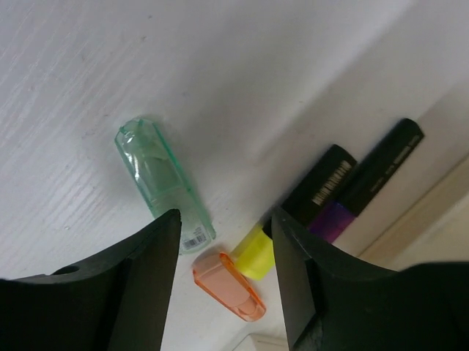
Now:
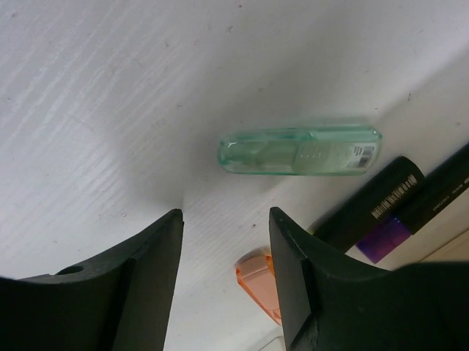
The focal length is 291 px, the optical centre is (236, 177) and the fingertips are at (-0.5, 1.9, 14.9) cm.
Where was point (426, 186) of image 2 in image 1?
[362, 170]
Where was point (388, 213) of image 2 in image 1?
[330, 199]
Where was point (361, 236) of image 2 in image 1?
[308, 223]
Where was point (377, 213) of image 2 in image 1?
[319, 200]
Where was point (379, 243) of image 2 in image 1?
[327, 228]
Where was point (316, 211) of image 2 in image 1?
[263, 204]
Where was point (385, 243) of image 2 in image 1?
[332, 228]
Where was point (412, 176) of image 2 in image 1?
[345, 161]
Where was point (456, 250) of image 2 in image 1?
[406, 227]
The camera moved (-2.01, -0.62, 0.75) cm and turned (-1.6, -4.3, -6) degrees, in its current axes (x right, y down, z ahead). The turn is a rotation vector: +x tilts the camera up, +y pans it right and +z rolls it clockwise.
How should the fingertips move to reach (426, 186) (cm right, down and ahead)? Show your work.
Match in image 1: (362, 170)
Lens distortion: small
Without the rotation = (362, 170) rotated by (1.6, 4.3, 6) degrees = (389, 176)
Parallax in x = 389 − 426 = -37 px
Pixels from centre = 389 − 236 = 153 px
Depth = (focal length × move right − pixels from centre × move ahead) / parallax = (291 × (-2.01) − 153 × 0.75) / (-37) = (-584.91 − 114.75) / (-37) = -699.66 / (-37) = 18.9 cm
Right of the camera ≈ 12.6 cm
Down from the camera ≈ 0.6 cm
Offset = (right, down, depth) − fingertips = (12.6, 0.6, 18.9) − (-0.5, 1.9, 14.9) = (13.1, -1.3, 4.0) cm
Between the fingers? no
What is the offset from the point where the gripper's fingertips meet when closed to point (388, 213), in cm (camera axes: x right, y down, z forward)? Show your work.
Match in image 1: (330, 199)
Lens distortion: small
Without the rotation = (330, 199) rotated by (1.6, 4.3, 6) degrees = (352, 202)
Parallax in x = 352 − 388 = -36 px
Pixels from centre = 352 − 236 = 116 px
Depth = (focal length × move right − pixels from centre × move ahead) / parallax = (291 × (-2.01) − 116 × 0.75) / (-36) = (-584.91 − 87) / (-36) = -671.91 / (-36) = 18.7 cm
Right of the camera = (x − centre x) × depth / focal length = (388 − 236) × 18.7 / 291 = 9.8 cm
Down from the camera = (y − centre y) × depth / focal length = (213 − 177) × 18.7 / 291 = 2.3 cm
Offset = (right, down, depth) − fingertips = (9.8, 2.3, 18.7) − (-0.5, 1.9, 14.9) = (10.3, 0.4, 3.8) cm
Between the fingers? no
